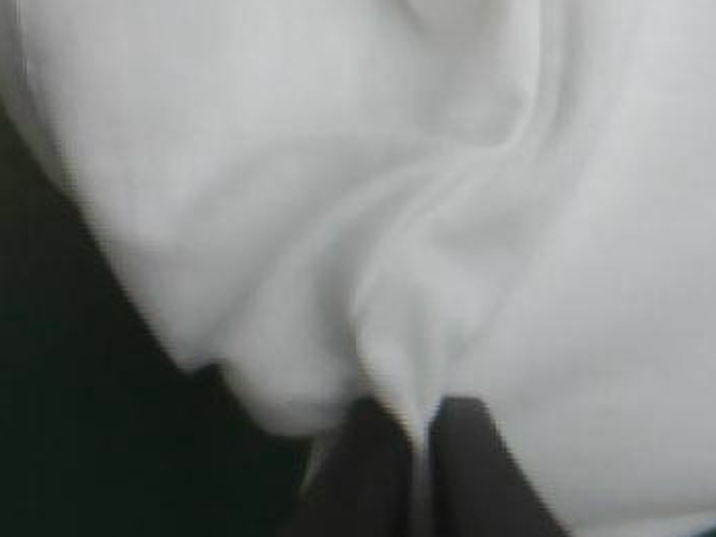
Prompt: From this vantage point, how far off is point x=431, y=83 (cm)? Round it. Format: JSON
Response: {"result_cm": 15}

Prompt: Which one is more in the foreground, point x=375, y=406 or the cloth at x=486, y=93? Format: JSON
Response: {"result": "point x=375, y=406"}

Prompt: Estimate depth: point x=383, y=46. [cm] Round it. Format: JSON
Response: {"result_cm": 15}

